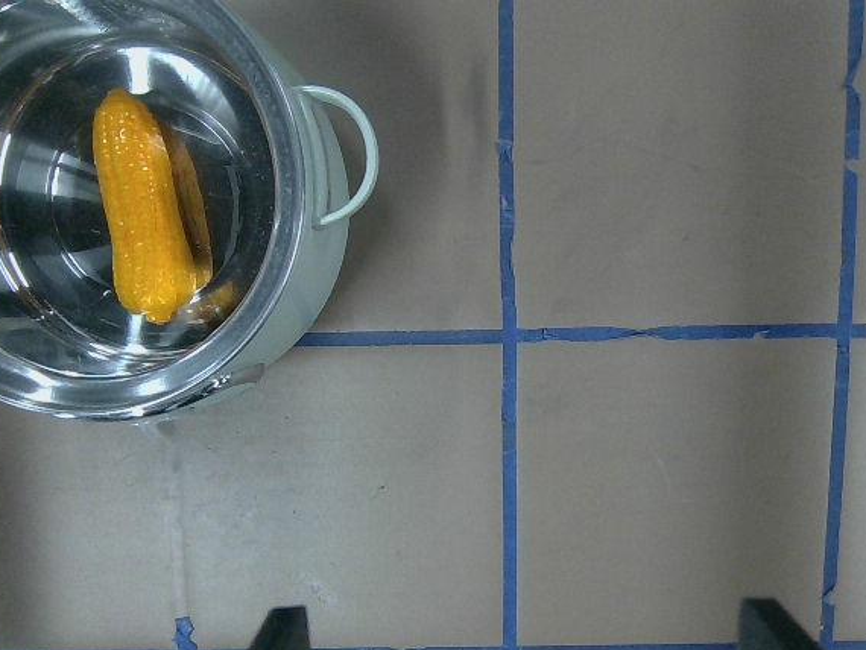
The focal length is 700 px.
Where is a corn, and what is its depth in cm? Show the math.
Location: (157, 274)
Edges: (106, 98), (170, 318)
Apparent size = sqrt((170 - 106)^2 + (318 - 98)^2) = 229 px
Real size ≈ 13.1 cm
Depth = focal length * real size / apparent size = 700 * 13.1 / 229 = 40.0 cm
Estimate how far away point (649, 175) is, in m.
0.480
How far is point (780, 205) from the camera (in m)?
0.482
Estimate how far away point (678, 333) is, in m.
0.494
